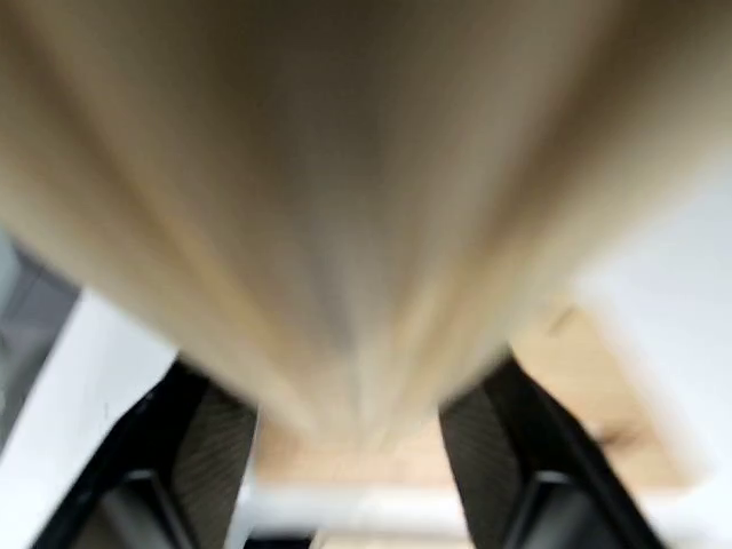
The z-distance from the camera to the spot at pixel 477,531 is 0.07 meters.
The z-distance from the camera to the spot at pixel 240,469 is 0.08 meters.
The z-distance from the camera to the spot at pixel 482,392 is 0.07 meters.
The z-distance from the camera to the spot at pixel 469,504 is 0.07 meters.
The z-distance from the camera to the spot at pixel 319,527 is 0.15 meters.
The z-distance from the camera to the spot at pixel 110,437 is 0.06 meters.
